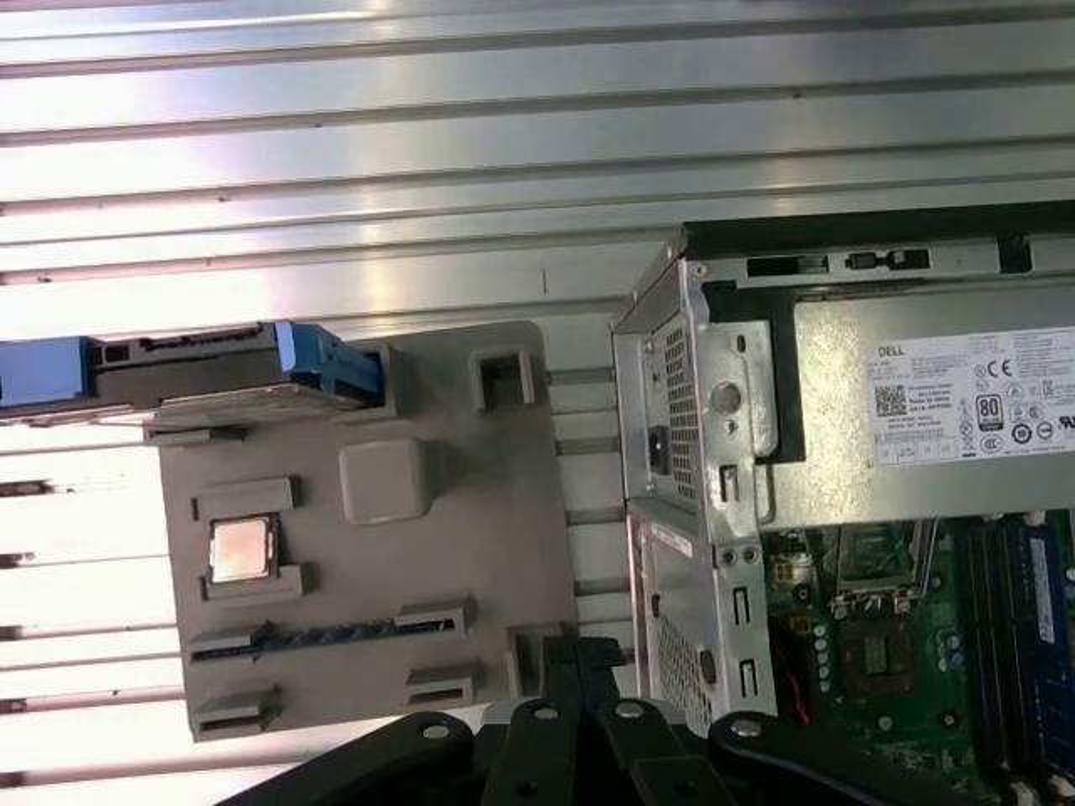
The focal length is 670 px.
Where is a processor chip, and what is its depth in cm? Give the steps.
Location: (241, 549)
Edge pixels: (211, 553), (275, 546)
Apparent size = √((275 - 211)² + (553 - 546)²) = 64 px
Actual size ≈ 3.4 cm
Depth = focal length × actual size / apparent size = 670 × 3.4 / 64 = 35.6 cm
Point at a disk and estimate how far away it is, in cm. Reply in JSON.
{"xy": [183, 373], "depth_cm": 22.0}
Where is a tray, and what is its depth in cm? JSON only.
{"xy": [380, 553], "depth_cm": 36.6}
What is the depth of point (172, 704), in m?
0.368
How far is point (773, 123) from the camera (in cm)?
38.6
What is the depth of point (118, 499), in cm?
37.2
